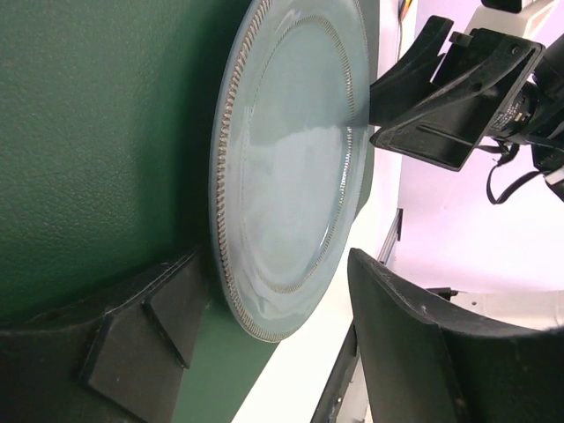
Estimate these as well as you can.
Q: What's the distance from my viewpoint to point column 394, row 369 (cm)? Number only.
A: 8.1
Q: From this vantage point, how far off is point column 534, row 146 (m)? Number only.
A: 0.331
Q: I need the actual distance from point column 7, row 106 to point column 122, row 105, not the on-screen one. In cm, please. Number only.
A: 3.2
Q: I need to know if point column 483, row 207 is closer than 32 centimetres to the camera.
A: nope
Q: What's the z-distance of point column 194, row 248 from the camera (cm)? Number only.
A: 13.4
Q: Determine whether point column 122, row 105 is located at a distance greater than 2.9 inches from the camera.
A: yep
